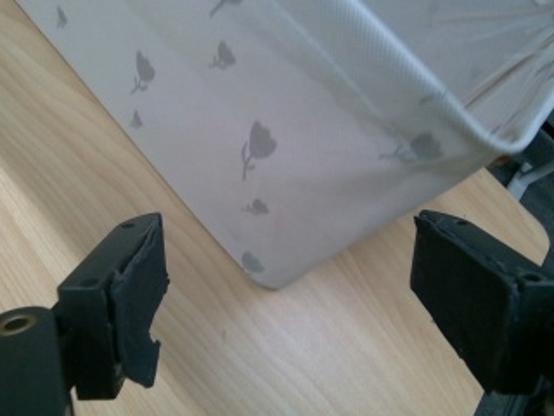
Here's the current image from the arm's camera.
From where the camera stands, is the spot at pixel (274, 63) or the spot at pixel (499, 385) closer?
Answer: The spot at pixel (499, 385).
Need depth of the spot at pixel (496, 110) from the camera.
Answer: 9.9 inches.
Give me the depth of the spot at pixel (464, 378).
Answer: 12.4 inches.
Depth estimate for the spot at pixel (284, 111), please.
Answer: 6.7 inches.
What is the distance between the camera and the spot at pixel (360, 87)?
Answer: 5.6 inches.
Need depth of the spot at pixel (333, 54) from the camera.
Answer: 5.6 inches.
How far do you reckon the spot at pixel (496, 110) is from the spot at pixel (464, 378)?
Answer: 8.5 inches.
